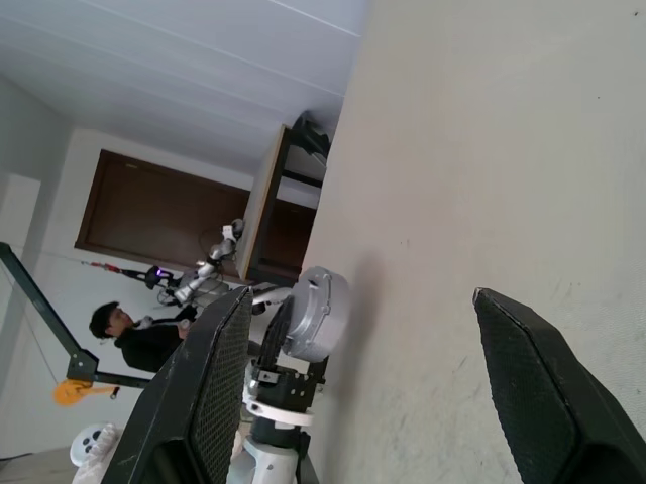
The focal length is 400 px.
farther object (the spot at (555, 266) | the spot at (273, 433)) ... the spot at (273, 433)
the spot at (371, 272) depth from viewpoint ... 0.395 m
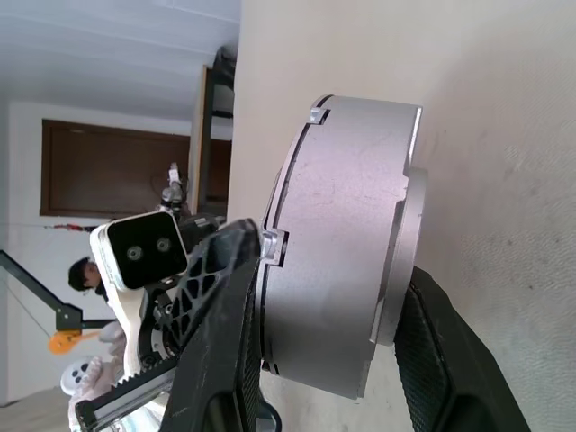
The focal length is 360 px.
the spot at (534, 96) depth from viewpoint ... 0.116 m
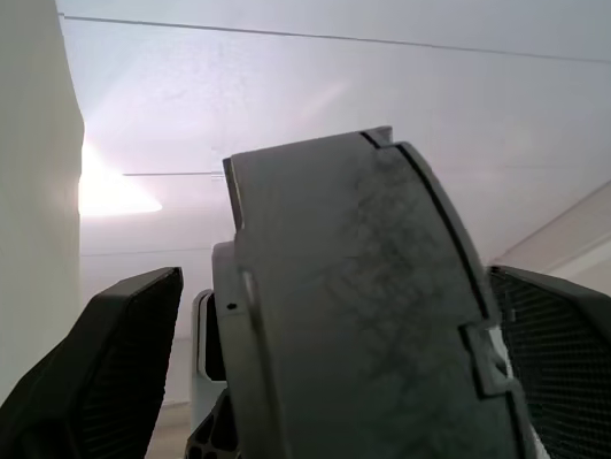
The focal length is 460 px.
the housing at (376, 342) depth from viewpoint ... 0.068 m
